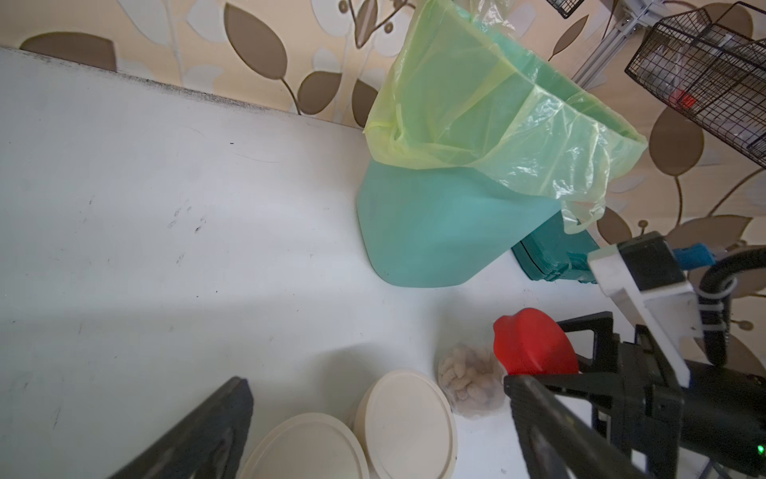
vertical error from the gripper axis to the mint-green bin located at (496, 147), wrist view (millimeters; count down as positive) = -57
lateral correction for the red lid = right
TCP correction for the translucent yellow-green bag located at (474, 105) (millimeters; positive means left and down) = [-68, -81]
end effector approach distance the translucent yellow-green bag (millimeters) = 154
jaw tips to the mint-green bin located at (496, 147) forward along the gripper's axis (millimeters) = 135
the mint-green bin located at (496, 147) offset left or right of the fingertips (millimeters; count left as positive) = -81
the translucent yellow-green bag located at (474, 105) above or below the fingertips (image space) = above
